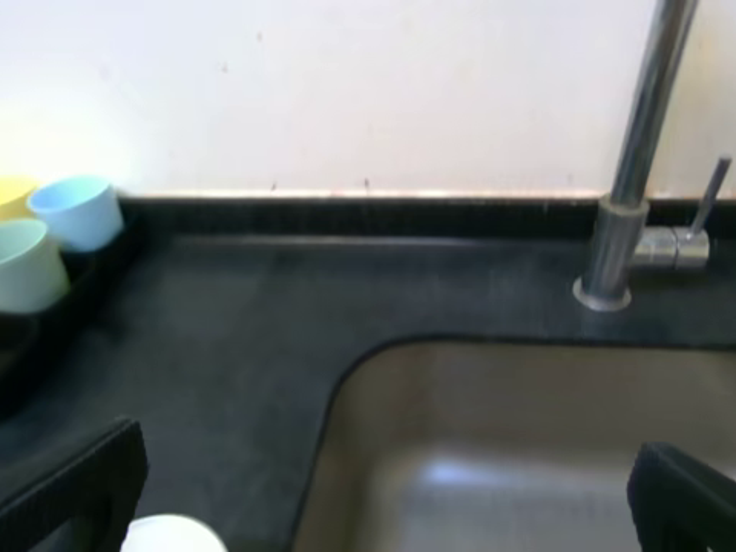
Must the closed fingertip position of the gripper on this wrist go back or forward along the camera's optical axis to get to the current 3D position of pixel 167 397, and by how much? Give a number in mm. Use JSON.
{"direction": "forward", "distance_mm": 270}

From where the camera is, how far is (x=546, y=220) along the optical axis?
1.483 ft

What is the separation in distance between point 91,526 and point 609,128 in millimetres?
445

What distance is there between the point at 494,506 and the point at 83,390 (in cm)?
32.6

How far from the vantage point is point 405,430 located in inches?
16.30

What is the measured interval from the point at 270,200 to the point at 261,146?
5.1 centimetres

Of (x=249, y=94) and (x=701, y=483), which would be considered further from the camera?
(x=249, y=94)

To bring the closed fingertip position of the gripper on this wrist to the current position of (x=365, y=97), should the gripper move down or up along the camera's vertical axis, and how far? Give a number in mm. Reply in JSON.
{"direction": "up", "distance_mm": 183}

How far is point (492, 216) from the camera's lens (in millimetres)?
458

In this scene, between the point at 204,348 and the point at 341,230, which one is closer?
the point at 204,348

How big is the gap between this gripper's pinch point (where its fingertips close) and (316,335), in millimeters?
305

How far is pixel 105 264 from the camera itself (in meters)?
0.46

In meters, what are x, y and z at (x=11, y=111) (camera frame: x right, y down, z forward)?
(-0.335, -0.155, 0.484)

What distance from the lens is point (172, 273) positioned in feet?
1.58

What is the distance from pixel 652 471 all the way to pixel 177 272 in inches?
18.02

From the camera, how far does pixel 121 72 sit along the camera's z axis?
1.470 ft

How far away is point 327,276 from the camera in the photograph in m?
0.46

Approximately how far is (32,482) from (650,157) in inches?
14.84

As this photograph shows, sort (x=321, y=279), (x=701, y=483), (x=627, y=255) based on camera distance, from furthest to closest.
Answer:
1. (x=321, y=279)
2. (x=627, y=255)
3. (x=701, y=483)

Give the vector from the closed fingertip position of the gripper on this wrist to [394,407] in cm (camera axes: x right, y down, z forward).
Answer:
(1.7, 7.6, 30.7)

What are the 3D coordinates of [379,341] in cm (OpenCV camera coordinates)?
(0.9, 5.0, 38.5)

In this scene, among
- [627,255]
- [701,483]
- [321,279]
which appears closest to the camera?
[701,483]

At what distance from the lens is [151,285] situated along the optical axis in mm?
470

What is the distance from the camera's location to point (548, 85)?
0.40 meters

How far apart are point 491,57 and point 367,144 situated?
0.13 m

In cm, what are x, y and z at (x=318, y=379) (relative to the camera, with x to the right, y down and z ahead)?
(-3.6, 7.5, 36.3)

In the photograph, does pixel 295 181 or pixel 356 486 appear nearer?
pixel 356 486
